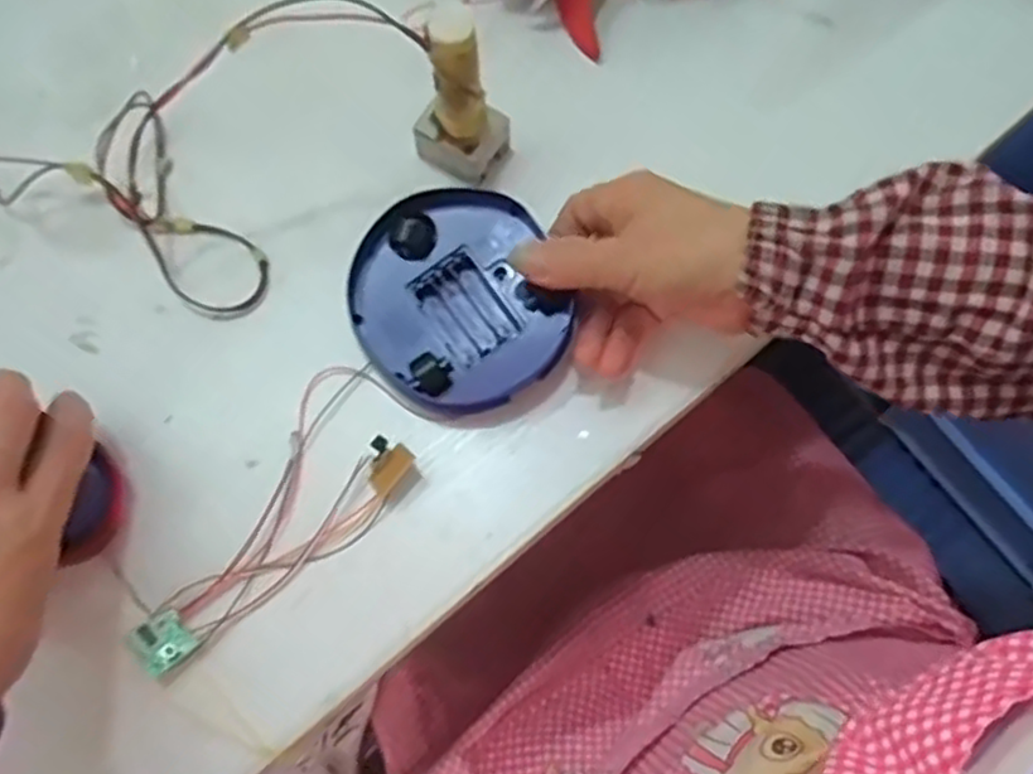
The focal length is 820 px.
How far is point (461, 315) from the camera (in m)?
0.395
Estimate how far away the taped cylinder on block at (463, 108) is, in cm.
40.3
